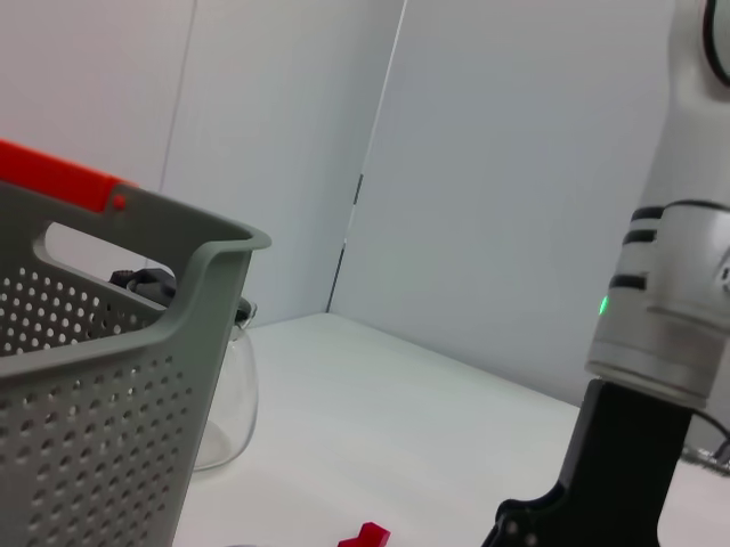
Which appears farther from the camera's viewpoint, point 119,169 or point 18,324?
point 119,169

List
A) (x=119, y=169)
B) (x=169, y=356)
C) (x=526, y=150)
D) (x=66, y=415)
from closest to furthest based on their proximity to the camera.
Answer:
(x=66, y=415)
(x=169, y=356)
(x=119, y=169)
(x=526, y=150)

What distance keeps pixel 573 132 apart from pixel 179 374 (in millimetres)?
701

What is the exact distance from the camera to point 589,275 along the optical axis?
2.913 ft

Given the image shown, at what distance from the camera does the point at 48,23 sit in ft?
1.60

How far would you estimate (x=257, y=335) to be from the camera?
2.736 ft

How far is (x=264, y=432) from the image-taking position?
1.932 ft

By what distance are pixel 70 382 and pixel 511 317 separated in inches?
29.20

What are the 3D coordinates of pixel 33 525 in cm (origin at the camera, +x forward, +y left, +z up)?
(26.1, 12.1, -9.3)

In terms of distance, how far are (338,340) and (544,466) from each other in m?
0.33

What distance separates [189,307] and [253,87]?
469 mm

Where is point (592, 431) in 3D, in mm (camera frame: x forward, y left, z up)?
(328, -110, -72)

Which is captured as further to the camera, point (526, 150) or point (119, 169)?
point (526, 150)

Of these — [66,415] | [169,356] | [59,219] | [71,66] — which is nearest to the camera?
[66,415]

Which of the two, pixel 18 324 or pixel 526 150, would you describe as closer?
pixel 18 324

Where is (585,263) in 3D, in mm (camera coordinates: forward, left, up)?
(888, -290, 18)

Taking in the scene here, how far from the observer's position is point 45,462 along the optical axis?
25.4 centimetres

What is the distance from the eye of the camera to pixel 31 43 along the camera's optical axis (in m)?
0.48

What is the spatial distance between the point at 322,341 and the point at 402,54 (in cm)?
40.5

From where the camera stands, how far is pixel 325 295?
1.00m

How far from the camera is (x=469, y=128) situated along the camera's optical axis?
0.92 metres

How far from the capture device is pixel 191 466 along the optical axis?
35.6 centimetres

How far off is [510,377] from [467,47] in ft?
1.45
